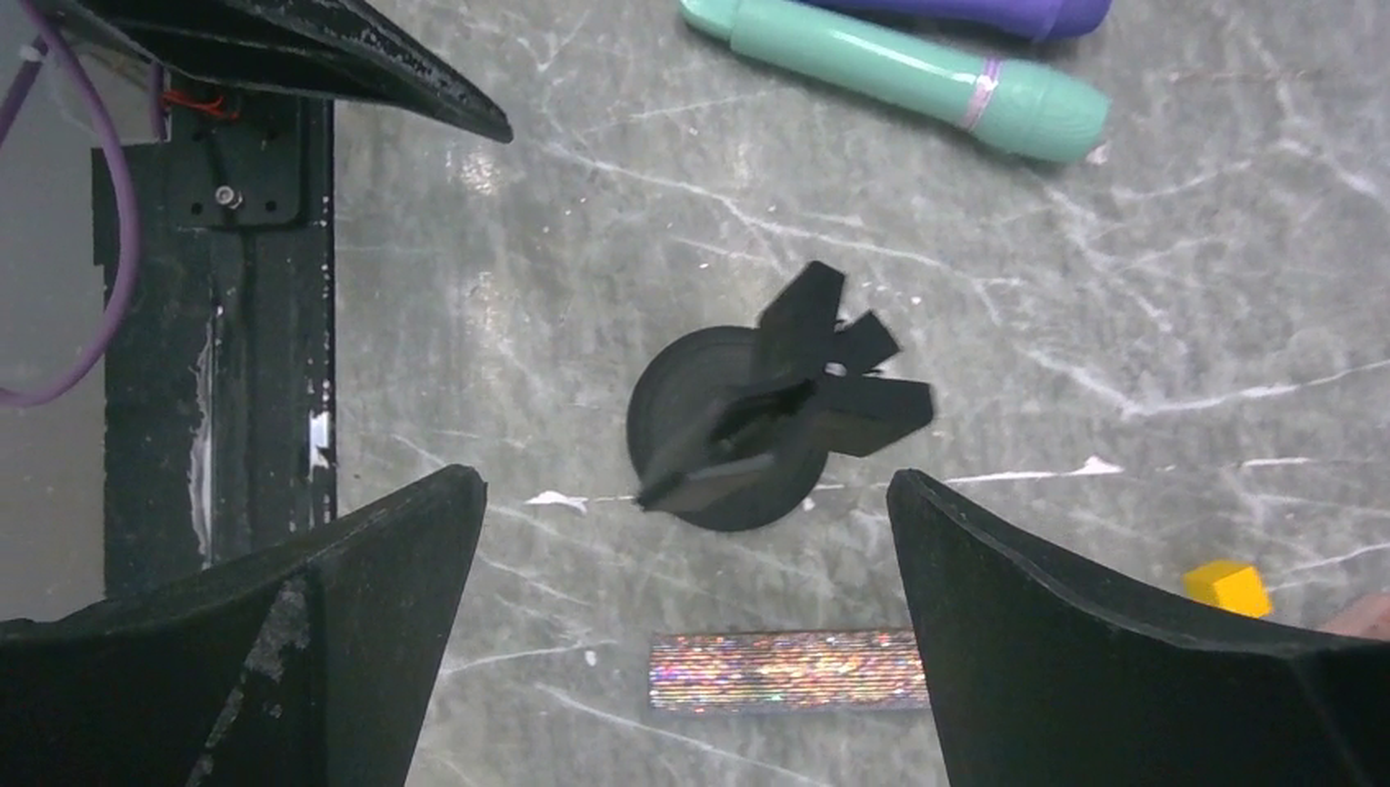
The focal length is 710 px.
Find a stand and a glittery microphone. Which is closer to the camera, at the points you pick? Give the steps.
Stand: at (767, 420), depth: about 16.6 cm
Glittery microphone: at (787, 671), depth: about 34.8 cm
Comparison: 16.6 < 34.8
Closer: stand
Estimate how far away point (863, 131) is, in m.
0.404
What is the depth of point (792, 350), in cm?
17.2
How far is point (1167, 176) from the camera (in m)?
0.406
